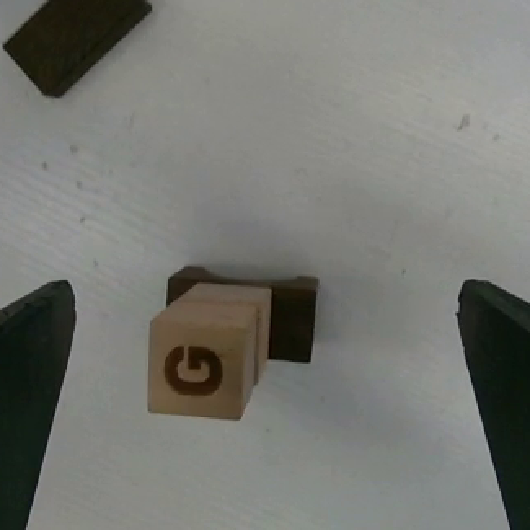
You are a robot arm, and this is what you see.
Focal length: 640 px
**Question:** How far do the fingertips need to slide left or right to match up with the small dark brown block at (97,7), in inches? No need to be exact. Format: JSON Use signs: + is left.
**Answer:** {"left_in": 3}

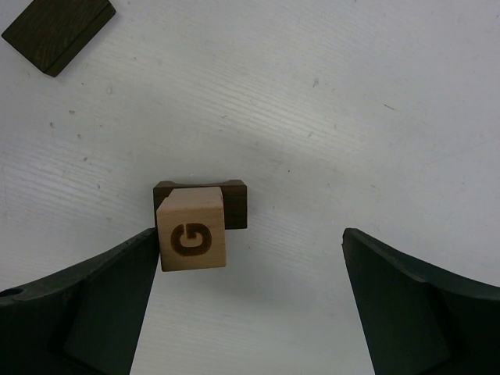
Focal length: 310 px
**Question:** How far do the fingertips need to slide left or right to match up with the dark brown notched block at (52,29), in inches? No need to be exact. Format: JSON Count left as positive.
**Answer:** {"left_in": 5}

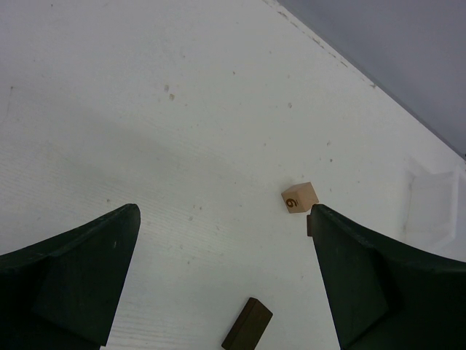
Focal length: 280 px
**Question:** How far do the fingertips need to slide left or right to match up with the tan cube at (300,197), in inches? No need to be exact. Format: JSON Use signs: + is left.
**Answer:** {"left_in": -3}

